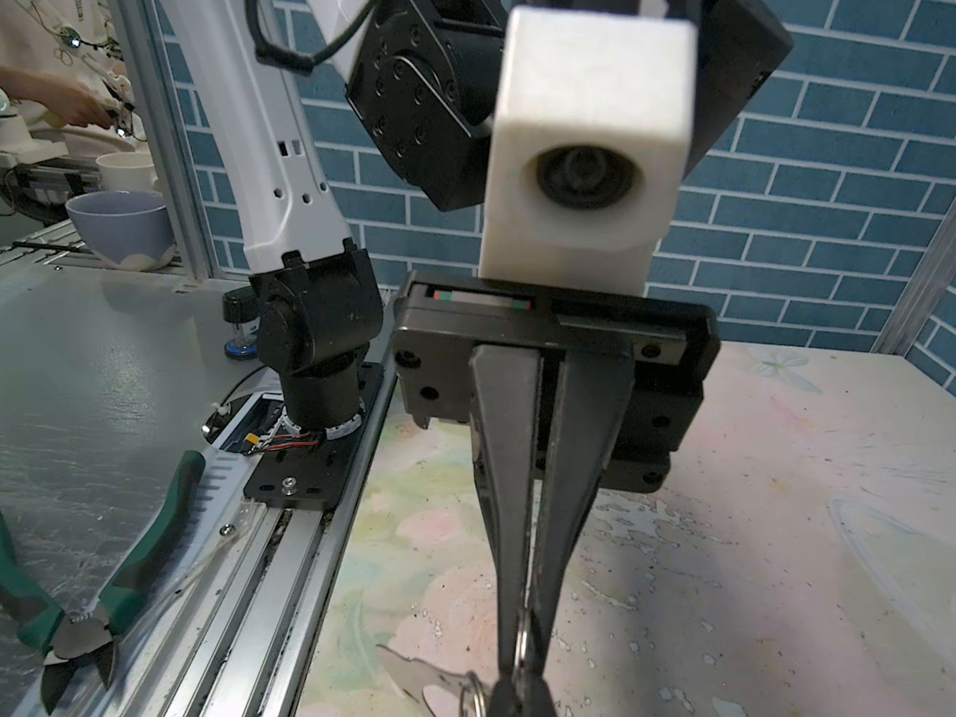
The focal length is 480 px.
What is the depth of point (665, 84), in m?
0.073
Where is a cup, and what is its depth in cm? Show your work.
Position in the image: (122, 223)
Edge pixels: (121, 191), (121, 269)
Apparent size = 269 − 191 = 78 px
Actual size ≈ 11.1 cm
Depth = focal length × actual size / apparent size = 480 × 11.1 / 78 = 68.3 cm
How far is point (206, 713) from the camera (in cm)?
26.2
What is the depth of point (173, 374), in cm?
48.7
